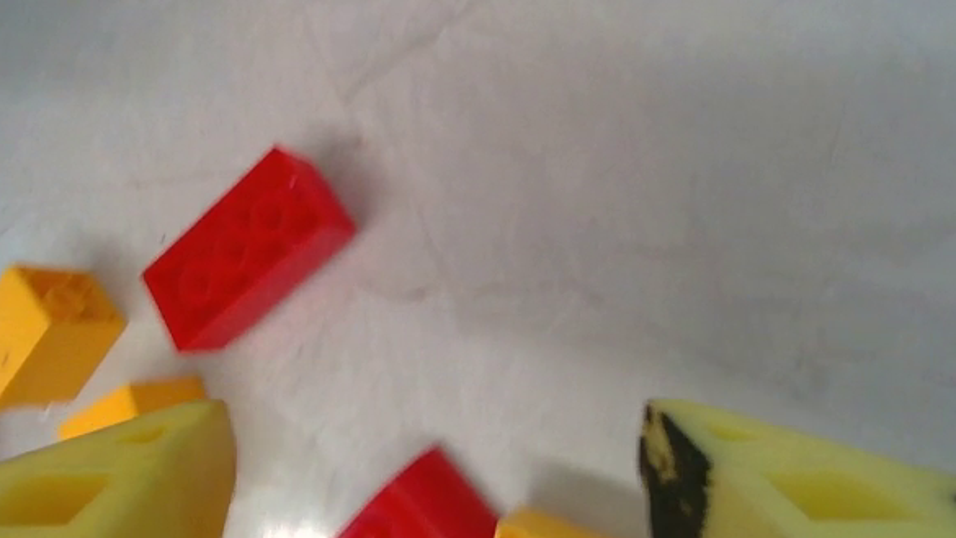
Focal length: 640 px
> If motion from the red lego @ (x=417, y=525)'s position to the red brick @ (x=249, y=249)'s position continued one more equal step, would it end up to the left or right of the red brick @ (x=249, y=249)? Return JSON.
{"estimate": "left"}
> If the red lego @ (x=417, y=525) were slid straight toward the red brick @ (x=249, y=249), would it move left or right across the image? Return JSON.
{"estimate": "left"}
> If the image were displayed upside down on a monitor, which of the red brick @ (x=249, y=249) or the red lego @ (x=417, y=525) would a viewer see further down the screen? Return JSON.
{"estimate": "the red brick"}
